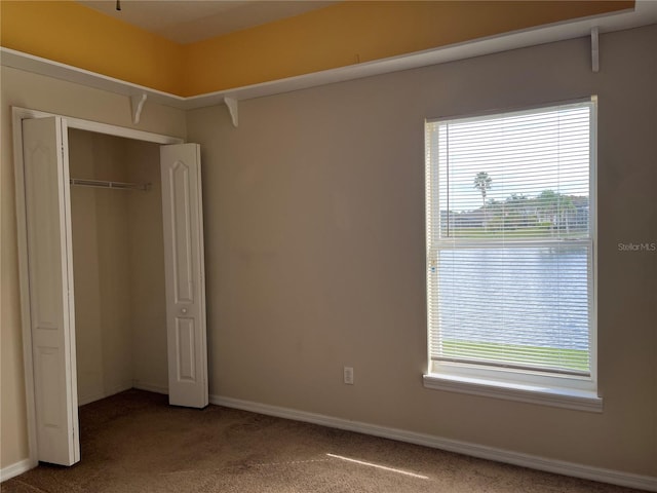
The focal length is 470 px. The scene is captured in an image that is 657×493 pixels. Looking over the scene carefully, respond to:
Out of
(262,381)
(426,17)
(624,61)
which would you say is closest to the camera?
(624,61)

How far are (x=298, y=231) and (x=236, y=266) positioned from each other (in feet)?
2.17

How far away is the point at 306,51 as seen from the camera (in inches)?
136

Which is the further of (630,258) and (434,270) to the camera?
(434,270)

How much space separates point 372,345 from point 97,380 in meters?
2.59

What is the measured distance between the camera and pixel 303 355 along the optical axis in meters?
3.57

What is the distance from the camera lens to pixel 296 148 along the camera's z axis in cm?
352

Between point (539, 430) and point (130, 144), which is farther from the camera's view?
point (130, 144)

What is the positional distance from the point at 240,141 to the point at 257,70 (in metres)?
0.56

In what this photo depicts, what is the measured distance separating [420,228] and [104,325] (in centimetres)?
302

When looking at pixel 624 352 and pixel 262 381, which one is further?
pixel 262 381

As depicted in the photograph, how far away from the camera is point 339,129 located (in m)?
3.34

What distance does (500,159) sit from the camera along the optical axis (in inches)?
115

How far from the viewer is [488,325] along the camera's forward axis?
118 inches

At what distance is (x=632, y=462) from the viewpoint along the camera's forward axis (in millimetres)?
2574

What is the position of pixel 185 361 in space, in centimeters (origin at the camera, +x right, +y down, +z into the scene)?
(-118, 95, 388)

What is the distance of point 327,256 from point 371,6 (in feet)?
5.70

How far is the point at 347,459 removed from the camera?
2959mm

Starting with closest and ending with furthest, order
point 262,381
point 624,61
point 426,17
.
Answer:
point 624,61 < point 426,17 < point 262,381

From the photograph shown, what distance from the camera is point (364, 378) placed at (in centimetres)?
333

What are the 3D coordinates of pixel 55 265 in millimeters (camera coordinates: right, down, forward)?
(-1663, 116, 2857)

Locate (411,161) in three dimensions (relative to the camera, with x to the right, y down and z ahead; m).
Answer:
(0.55, -0.56, 3.11)

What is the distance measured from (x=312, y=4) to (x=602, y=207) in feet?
7.62
